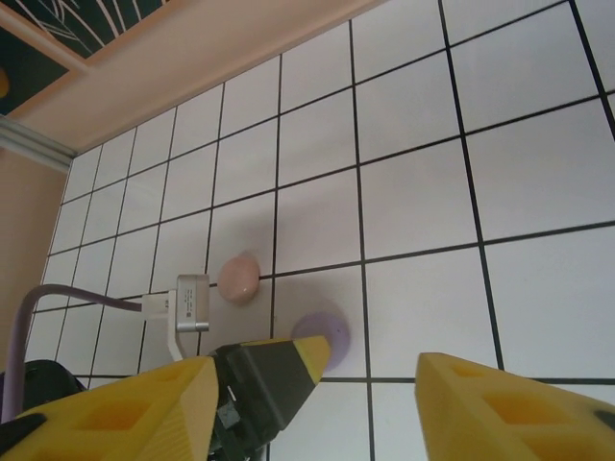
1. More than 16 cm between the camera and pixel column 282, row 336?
yes
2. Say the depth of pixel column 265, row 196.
It's roughly 43.3 cm from the lens.
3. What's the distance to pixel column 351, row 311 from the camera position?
Maybe 33.6 cm.
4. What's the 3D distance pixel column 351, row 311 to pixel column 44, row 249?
I get 65.9 cm.
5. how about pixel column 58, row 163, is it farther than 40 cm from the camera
yes
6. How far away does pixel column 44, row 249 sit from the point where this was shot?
Close to 71.4 cm.
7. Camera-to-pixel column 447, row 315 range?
I'd estimate 29.3 cm.
